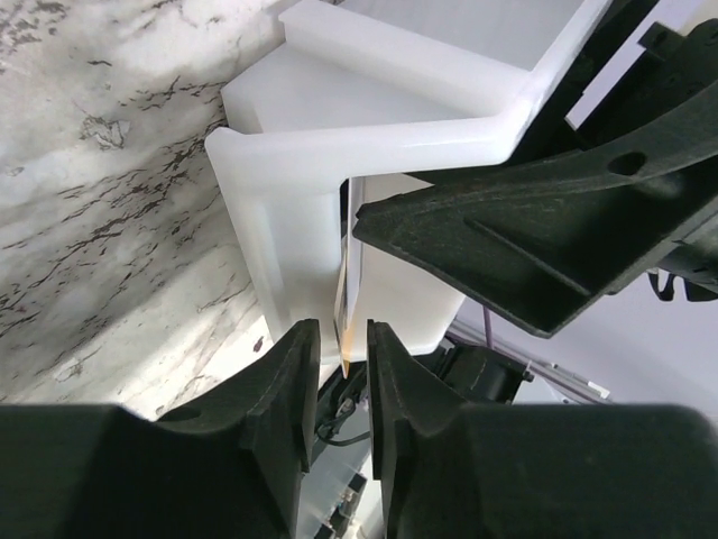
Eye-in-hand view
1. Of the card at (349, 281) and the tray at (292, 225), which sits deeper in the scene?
The card
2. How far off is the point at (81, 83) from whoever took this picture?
Around 9.1 cm
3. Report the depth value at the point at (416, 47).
Around 12.0 cm
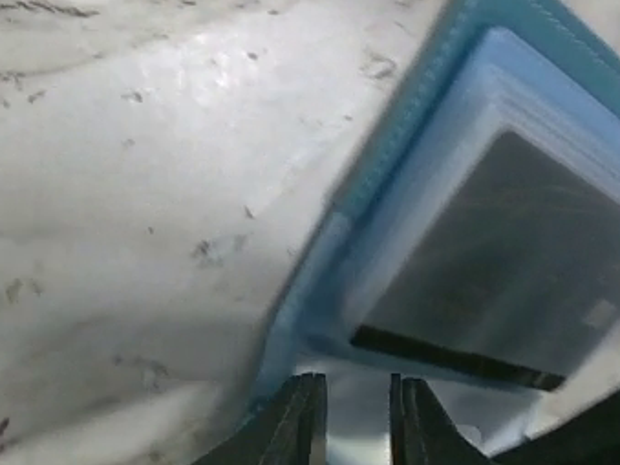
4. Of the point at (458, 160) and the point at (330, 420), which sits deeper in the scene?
The point at (330, 420)
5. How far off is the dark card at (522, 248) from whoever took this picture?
Around 15.4 cm
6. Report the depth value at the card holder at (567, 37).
Around 15.3 cm
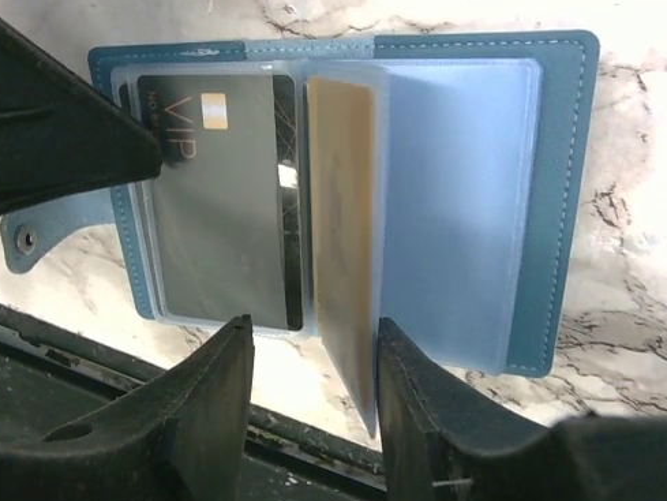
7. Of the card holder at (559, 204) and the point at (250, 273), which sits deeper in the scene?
The point at (250, 273)
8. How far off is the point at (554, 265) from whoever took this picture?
Around 15.5 cm
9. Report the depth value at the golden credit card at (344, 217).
Around 14.4 cm
